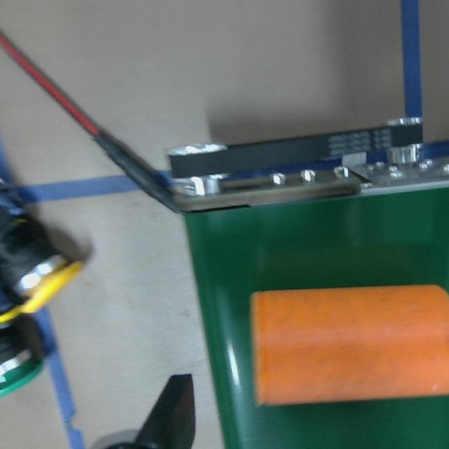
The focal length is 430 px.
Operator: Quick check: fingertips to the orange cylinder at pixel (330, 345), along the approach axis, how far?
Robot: About 3.0 centimetres
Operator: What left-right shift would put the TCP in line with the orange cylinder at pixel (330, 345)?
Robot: Right: 0.6 centimetres
